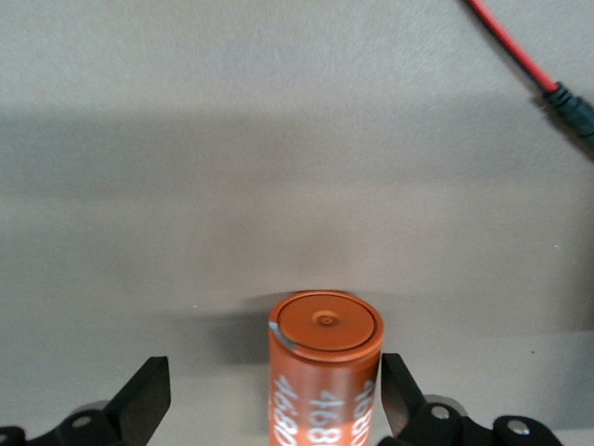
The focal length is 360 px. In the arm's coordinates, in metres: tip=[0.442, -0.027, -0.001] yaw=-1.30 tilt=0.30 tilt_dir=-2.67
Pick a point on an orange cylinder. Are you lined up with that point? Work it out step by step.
Orange cylinder: at (324, 376)
Spot straight below the gripper: (277, 363)
Offset right in the picture: about 0.017 m
Offset up in the picture: about 0.020 m, ignoring height (the point only appears below the landing spot because of the viewpoint)
Picture right, in the arm's axes = (cos(yaw), sin(yaw)) = (cos(-1.30), sin(-1.30)) = (0.267, -0.964)
Picture up, in the arm's axes = (-sin(yaw), cos(yaw)) = (0.964, 0.267)
Move = offset right * picture right + offset up * picture up = 0.017 * (0.267, -0.964) + 0.020 * (0.964, 0.267) = (0.024, -0.011) m
Target = tip + move = (0.442, -0.027) + (0.024, -0.011) = (0.466, -0.038) m
Distance to move = sqrt(0.024^2 + (-0.011)^2) = 0.026 m
Lined up (within 0.02 m)? 0.026 >= 0.02, so no
